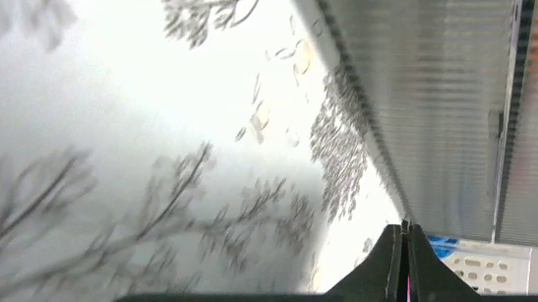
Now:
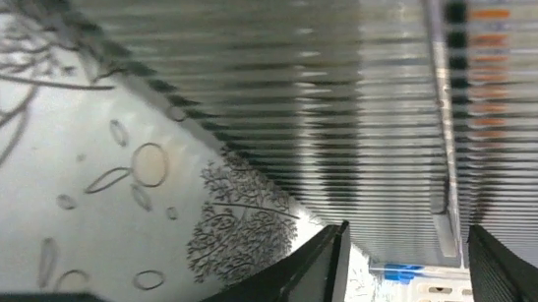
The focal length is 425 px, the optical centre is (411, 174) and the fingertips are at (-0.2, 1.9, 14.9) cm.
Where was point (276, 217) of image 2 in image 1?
[357, 144]
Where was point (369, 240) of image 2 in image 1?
[417, 199]
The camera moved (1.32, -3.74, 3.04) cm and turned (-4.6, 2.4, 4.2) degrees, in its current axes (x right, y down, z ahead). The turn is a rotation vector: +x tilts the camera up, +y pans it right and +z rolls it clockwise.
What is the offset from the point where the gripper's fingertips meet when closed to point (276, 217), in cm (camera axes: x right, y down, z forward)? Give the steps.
In image 1: (357, 144)
Lens distortion: small
With the camera's turn undone = (357, 144) rotated by (4.6, -2.4, -4.2) degrees = (335, 114)
Parallax in y = 114 - 217 = -103 px
Pixels from centre = 114 - 174 = -60 px
Depth = (focal length * move down - pixels from centre * move ahead) / parallax = (425 * (-3.74) - (-60) * 3.04) / (-103) = (-1589.5 - (-182.4)) / (-103) = -1407.1 / (-103) = 13.7 cm
Right of the camera = (x - centre x) * depth / focal length = (276 - 411) * 13.7 / 425 = -4.4 cm
Down from the camera = (y - centre y) * depth / focal length = (217 - 174) * 13.7 / 425 = 1.4 cm
From the fingertips = (right, down, depth) - fingertips = (-4.4, 1.4, 13.7) - (-0.2, 1.9, 14.9) = (-4.2, -0.5, -1.2) cm
Between the fingers? maybe
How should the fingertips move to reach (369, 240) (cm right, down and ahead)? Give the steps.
In image 1: (417, 199)
Lens distortion: small
With the camera's turn undone = (417, 199) rotated by (4.6, -2.4, -4.2) degrees = (400, 165)
Parallax in y = 165 - 240 = -75 px
Pixels from centre = 165 - 174 = -9 px
Depth = (focal length * move down - pixels from centre * move ahead) / parallax = (425 * (-3.74) - (-9) * 3.04) / (-75) = (-1589.5 - (-27.36)) / (-75) = -1562.14 / (-75) = 20.8 cm
Right of the camera = (x - centre x) * depth / focal length = (369 - 411) * 20.8 / 425 = -2.1 cm
Down from the camera = (y - centre y) * depth / focal length = (240 - 174) * 20.8 / 425 = 3.2 cm
From the fingertips = (right, down, depth) - fingertips = (-2.1, 3.2, 20.8) - (-0.2, 1.9, 14.9) = (-1.9, 1.3, 5.9) cm
Between the fingers? no
